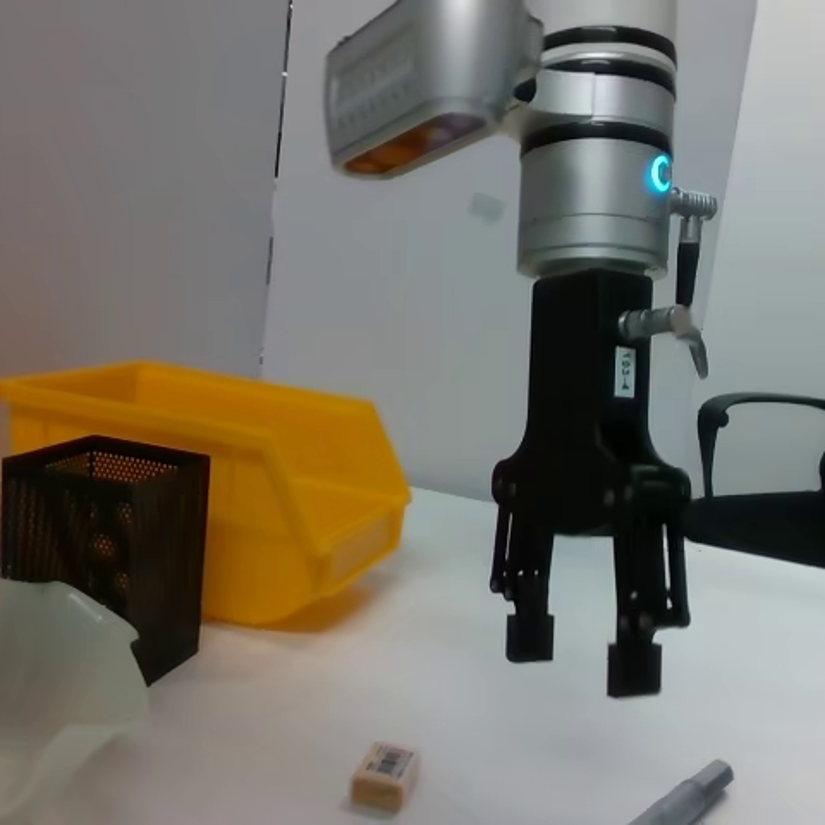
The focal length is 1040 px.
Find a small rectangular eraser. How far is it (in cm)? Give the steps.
Location: (387, 774)
Endpoints: (358, 767), (406, 787)
Size in pixels = √((406 − 358)² + (787 − 767)²) = 52 px
True size ≈ 2.2 cm
Distance from the camera = focal length × true size ÷ size in pixels = 1040 × 2.2 ÷ 52 = 44.0 cm
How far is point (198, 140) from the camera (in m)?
0.84
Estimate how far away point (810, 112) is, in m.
2.46
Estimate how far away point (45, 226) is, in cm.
69.8
